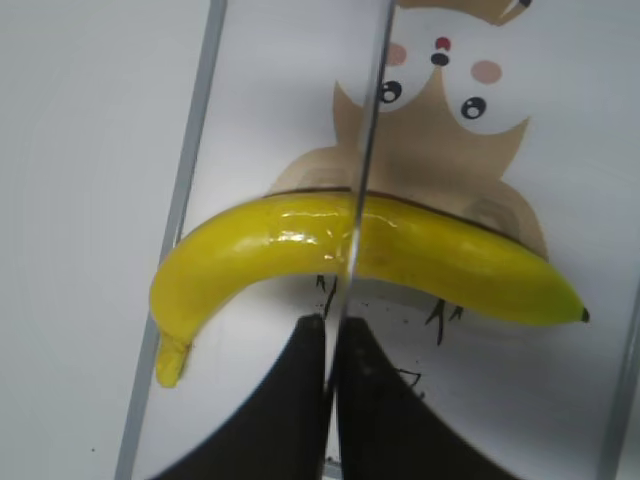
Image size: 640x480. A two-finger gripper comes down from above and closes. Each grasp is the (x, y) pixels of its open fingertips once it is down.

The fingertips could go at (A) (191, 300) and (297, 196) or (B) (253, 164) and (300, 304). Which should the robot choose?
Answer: B

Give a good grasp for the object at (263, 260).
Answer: [[320, 164], [350, 306]]

